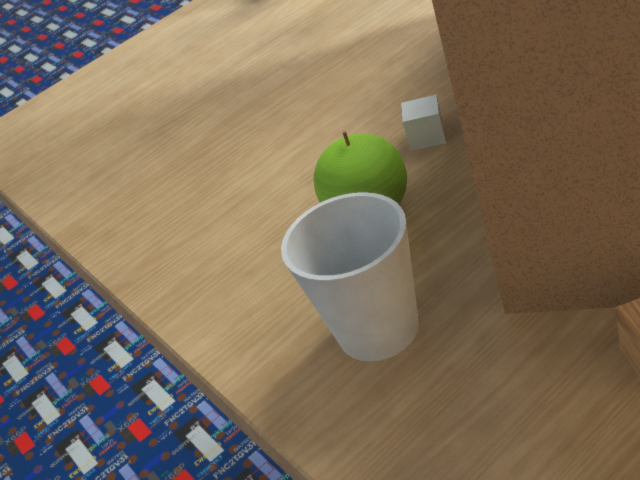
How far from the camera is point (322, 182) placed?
0.542 meters

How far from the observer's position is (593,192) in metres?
0.404

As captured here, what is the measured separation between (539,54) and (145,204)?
393mm

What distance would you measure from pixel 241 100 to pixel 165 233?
17.8 centimetres

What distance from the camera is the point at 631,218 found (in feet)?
1.343

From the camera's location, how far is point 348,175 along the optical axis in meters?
0.531

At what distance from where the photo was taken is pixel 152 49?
2.966ft

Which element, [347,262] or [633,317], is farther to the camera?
[347,262]

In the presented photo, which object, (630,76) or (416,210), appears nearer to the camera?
(630,76)

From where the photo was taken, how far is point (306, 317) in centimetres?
51.8

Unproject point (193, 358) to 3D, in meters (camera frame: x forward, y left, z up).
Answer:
(0.520, 0.078, -0.073)

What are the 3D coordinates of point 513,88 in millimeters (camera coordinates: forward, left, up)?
(374, -86, 67)

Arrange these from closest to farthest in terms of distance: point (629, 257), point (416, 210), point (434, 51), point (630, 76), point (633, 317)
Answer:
point (630, 76) → point (633, 317) → point (629, 257) → point (416, 210) → point (434, 51)

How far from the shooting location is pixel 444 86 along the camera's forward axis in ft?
2.200

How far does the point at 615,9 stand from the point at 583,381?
18.4 centimetres

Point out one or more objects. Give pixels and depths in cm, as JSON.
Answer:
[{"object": "cube", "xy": [423, 123], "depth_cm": 60.2}]

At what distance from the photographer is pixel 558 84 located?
368 mm

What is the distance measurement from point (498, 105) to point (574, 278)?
115 mm
